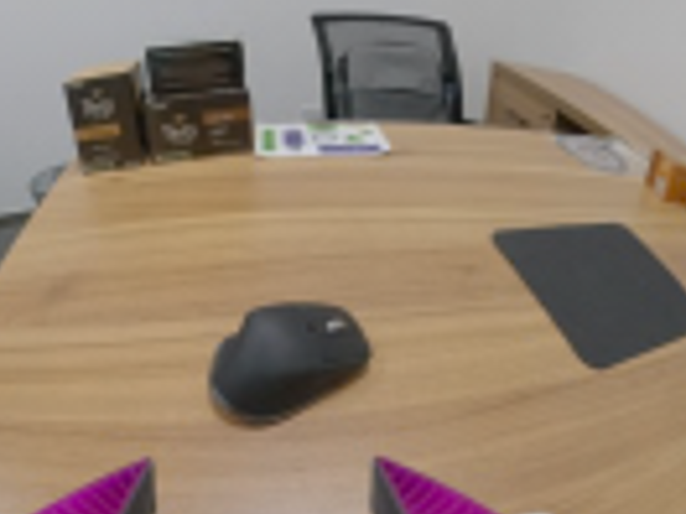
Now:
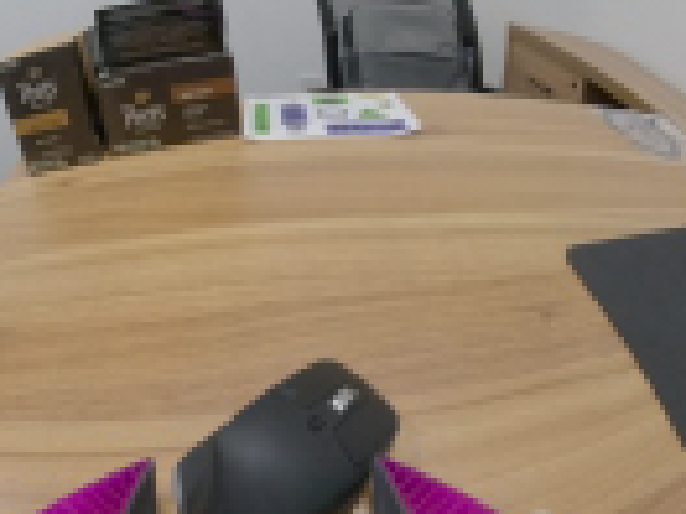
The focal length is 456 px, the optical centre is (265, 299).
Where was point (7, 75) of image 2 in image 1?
[74, 92]
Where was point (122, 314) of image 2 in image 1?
[170, 263]
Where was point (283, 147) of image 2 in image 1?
[284, 162]
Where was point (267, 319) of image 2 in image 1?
[272, 266]
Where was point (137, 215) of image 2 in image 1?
[177, 204]
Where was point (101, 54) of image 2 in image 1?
[149, 83]
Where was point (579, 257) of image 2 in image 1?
[502, 238]
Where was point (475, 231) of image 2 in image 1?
[422, 219]
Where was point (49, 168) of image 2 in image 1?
[101, 169]
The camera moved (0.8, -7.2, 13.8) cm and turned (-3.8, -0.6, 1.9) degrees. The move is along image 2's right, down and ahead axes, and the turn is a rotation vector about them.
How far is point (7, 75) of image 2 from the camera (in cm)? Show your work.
Same point in image 1: (74, 92)
Lens distortion: too large to triangulate
Depth by eye: about 37.8 cm
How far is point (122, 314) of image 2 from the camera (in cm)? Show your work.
Same point in image 1: (170, 263)
Lens distortion: small
With the camera's turn undone = (170, 263) rotated by (3.8, 0.6, -1.9) degrees = (173, 236)
Disparity in y = 236 - 314 = -78 px
Pixels from centre = 236 - 299 = -63 px
Depth = (focal length * move down - pixels from centre * move ahead) / disparity = (456 * (-7.2) - (-63) * 13.8) / (-78) = (-3283.2 - (-869.4)) / (-78) = -2413.8 / (-78) = 30.9 cm
